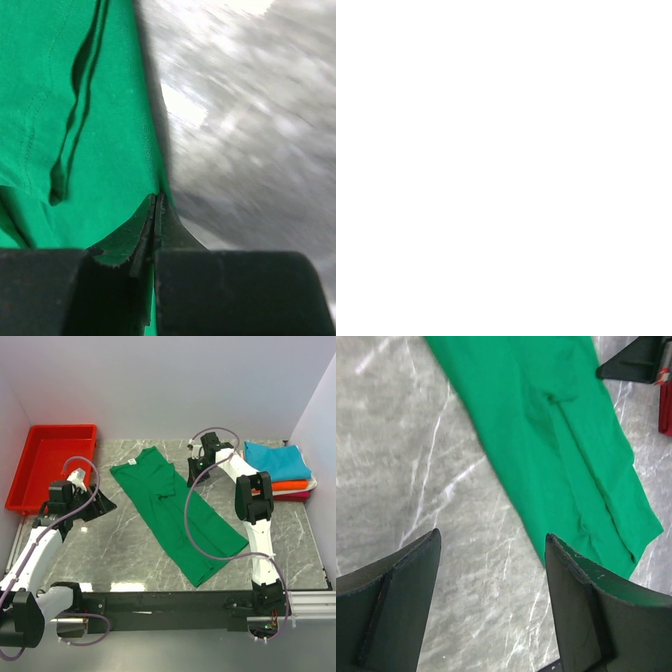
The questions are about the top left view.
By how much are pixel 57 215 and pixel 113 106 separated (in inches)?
4.11

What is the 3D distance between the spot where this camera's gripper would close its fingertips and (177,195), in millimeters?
12

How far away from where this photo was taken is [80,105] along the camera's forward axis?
0.142 metres

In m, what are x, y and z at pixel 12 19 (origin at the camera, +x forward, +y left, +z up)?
(0.139, 0.080, 0.077)

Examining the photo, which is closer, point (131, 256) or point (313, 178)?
point (131, 256)

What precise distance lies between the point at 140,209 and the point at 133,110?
0.046 metres

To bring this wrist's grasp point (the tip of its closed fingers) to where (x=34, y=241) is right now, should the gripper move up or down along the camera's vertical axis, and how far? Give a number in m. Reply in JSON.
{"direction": "down", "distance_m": 0.045}

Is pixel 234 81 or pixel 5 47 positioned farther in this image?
pixel 5 47

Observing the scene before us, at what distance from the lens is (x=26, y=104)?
0.517 ft

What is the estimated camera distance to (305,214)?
11.8 centimetres

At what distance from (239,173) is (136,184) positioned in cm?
5.5

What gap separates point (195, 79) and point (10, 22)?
0.104 m

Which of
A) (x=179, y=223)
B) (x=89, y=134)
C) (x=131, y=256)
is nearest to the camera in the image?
(x=131, y=256)

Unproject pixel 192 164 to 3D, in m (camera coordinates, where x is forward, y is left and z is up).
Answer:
(0.133, -0.012, 0.002)

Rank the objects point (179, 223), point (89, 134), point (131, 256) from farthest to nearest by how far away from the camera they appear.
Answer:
point (89, 134)
point (179, 223)
point (131, 256)

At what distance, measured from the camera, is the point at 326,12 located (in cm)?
8.7

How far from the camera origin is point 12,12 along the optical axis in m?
0.138

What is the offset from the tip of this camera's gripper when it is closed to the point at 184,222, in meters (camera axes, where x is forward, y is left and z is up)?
(0.001, -0.015, -0.012)

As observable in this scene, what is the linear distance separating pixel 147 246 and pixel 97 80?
86 mm

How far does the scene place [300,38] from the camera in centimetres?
9.2

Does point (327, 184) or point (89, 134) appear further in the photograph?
point (89, 134)

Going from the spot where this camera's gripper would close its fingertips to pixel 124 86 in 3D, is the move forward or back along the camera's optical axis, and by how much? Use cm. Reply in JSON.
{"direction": "back", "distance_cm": 2.4}

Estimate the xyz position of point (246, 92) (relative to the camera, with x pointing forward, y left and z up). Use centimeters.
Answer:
(10.8, -3.1, 3.0)

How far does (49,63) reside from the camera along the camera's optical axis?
0.139 metres

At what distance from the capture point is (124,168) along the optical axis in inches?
5.77

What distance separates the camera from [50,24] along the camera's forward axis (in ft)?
0.426
